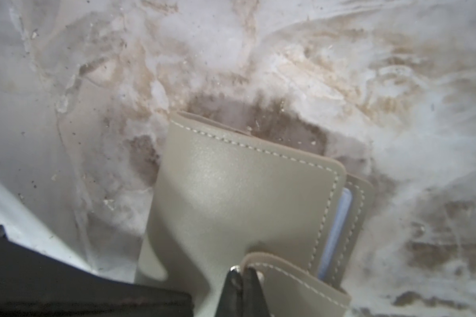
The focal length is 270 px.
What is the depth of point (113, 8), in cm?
12.2
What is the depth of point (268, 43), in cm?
10.7
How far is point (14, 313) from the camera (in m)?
0.069
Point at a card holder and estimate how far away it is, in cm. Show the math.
Location: (246, 196)
Endpoints: (144, 236), (340, 281)
Apparent size = √((340 - 144)² + (281 - 236)²) = 201 px
Physical size ≈ 8.0 cm
Distance from the camera = focal length × physical size / apparent size = 270 × 8.0 / 201 = 10.7 cm
